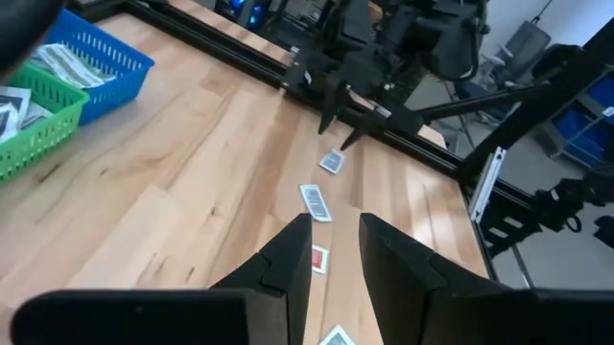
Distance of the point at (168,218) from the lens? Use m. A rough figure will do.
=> The depth is 0.32 m.
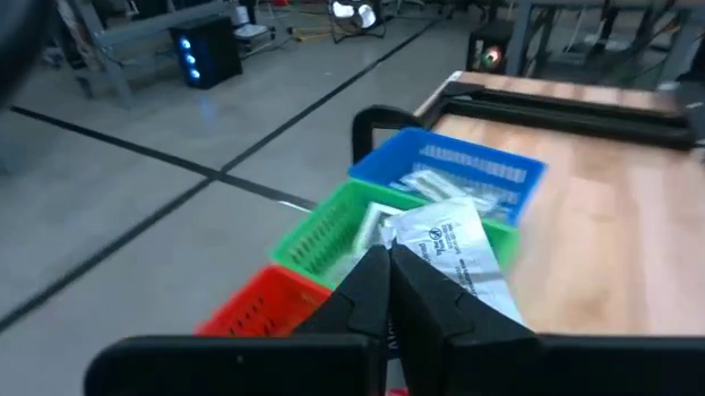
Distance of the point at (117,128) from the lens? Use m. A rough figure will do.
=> The depth is 2.78 m.
